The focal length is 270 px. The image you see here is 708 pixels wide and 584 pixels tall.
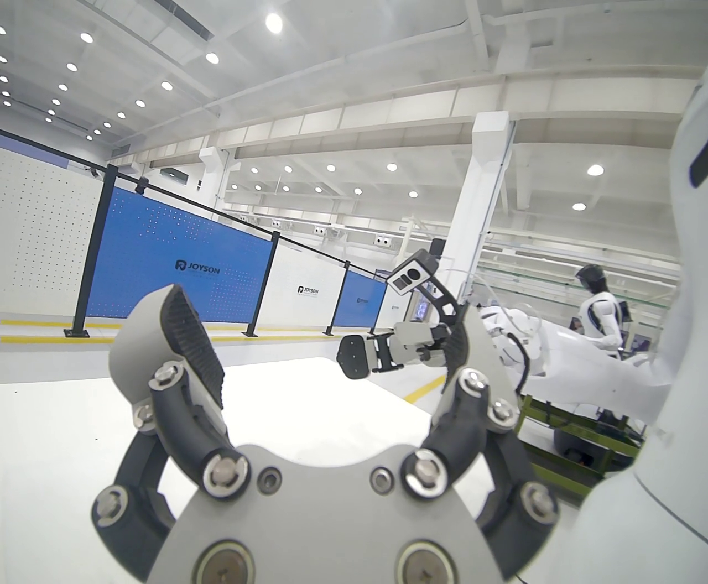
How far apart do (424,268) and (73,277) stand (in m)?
2.18

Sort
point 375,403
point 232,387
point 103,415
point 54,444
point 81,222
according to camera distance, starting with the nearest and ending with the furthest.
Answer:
point 54,444 < point 103,415 < point 232,387 < point 375,403 < point 81,222

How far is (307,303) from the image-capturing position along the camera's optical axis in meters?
3.48

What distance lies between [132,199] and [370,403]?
2.03 m

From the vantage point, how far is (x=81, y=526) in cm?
21.7

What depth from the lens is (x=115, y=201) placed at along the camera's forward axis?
166.1 cm

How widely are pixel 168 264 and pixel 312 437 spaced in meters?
2.06

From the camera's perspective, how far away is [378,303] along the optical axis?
5008 millimetres

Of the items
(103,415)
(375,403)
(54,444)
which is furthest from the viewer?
(375,403)

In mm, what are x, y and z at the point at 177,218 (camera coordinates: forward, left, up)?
(2002, 1208, 588)

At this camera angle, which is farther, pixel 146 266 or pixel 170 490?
pixel 146 266

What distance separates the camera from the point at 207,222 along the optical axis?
218.7 centimetres

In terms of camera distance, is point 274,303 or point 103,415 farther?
point 274,303

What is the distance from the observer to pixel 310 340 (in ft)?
10.70

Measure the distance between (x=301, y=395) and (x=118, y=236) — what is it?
1.88m

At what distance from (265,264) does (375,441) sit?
8.079ft

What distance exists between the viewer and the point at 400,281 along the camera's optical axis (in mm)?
366

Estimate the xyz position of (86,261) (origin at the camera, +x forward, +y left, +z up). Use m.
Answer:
(1.627, 1.605, 0.219)

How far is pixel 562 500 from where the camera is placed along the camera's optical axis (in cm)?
150.4

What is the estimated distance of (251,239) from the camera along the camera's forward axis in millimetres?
2573

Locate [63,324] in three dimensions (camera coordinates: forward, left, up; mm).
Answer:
(1614, 1765, -190)

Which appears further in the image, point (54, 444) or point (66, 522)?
point (54, 444)

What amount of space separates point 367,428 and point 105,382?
507 mm
